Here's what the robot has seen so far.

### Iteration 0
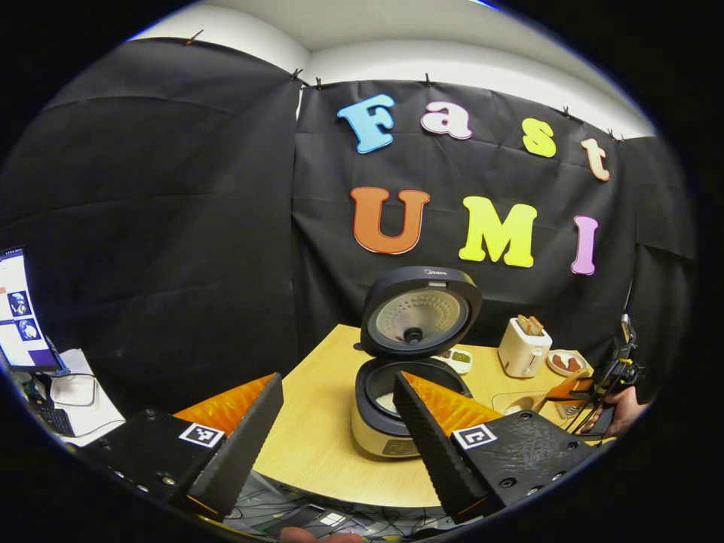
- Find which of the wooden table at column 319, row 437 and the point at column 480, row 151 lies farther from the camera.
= point at column 480, row 151
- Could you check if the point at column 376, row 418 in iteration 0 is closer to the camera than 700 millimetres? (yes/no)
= Yes
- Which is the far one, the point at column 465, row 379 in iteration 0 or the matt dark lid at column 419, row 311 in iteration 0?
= point at column 465, row 379 in iteration 0

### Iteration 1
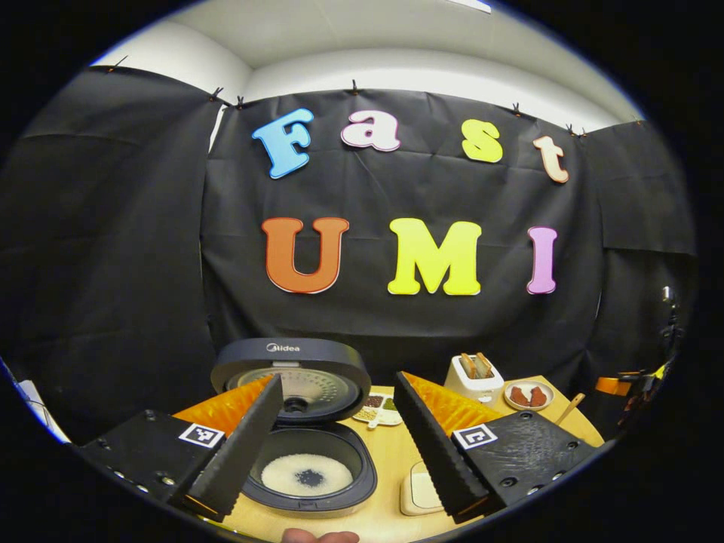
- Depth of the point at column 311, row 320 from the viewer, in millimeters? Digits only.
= 848
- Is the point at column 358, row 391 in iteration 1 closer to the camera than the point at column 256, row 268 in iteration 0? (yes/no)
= Yes
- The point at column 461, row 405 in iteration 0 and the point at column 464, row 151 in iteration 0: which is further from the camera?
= point at column 464, row 151 in iteration 0
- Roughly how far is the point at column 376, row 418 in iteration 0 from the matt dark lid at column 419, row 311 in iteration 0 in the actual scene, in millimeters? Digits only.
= 234
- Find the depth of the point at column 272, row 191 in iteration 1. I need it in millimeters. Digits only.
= 822
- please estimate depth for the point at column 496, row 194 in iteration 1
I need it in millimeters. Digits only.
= 787
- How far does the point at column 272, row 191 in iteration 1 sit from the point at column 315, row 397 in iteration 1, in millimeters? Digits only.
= 802
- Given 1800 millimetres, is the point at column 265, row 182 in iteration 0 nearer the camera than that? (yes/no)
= Yes
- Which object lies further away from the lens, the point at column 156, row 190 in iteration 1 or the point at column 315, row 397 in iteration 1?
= point at column 156, row 190 in iteration 1
